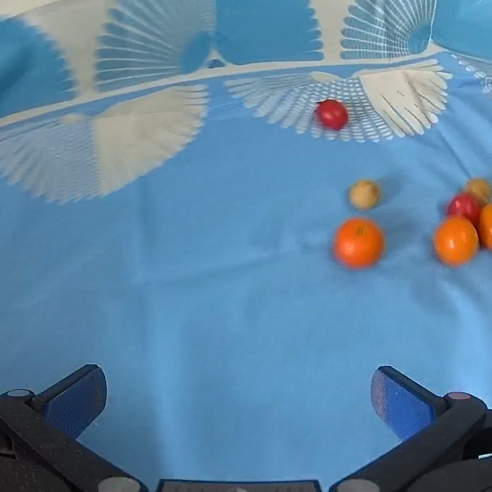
Query: Along the viewing direction, how far away is the large round orange near (357,247) (mm)?
Result: 284 mm
Query: I'd like to know the width of the large round orange near (357,247). Measure in mm.
Result: 38 mm
Query: What's the 3D distance the red cherry-like fruit near (333,115) to the large round orange near (357,247) (mm)?
Result: 161 mm
